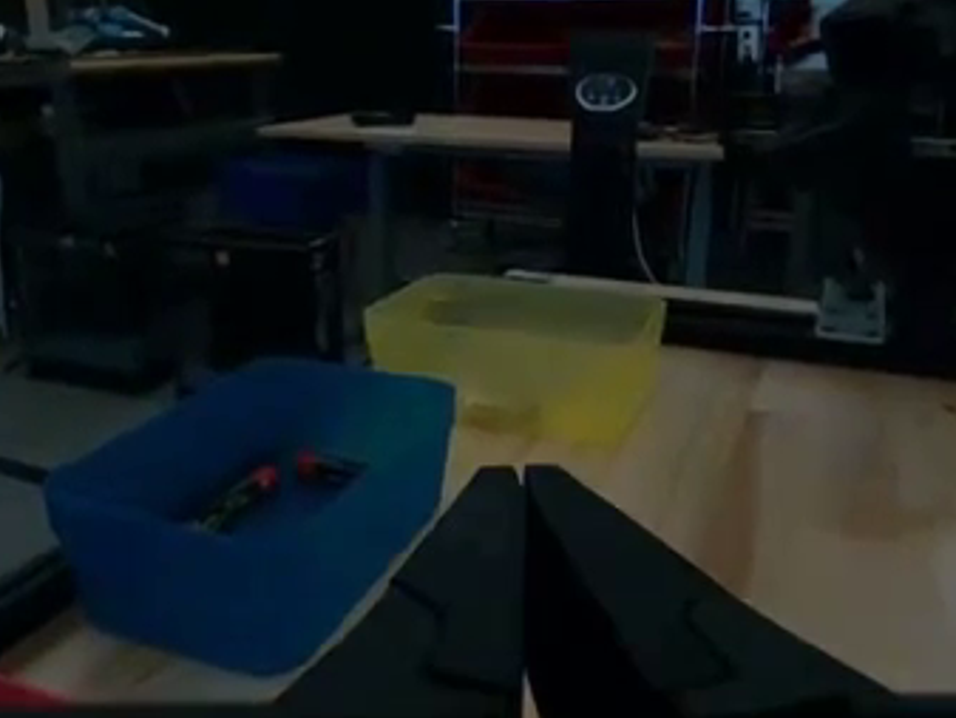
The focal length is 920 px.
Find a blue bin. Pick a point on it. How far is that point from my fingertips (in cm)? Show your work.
Where the fingertips would meet: at (525, 507), depth: about 11.0 cm
Blue bin: at (242, 594), depth: about 36.1 cm
Forward = object depth - fingertip depth = 36.1 - 11.0 = 25.1 cm
Right of the fingertips: about -8.8 cm
Down from the fingertips: about 7.8 cm
Total distance = sqrt(forward^2 + right^2 + down^2) = sqrt(25.1^2 + (-8.8)^2 + 7.8^2) = 27.7 cm
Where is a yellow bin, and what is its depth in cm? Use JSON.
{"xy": [543, 350], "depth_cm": 56.3}
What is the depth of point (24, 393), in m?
2.869
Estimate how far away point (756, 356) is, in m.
0.738
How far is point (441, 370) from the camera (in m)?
0.594
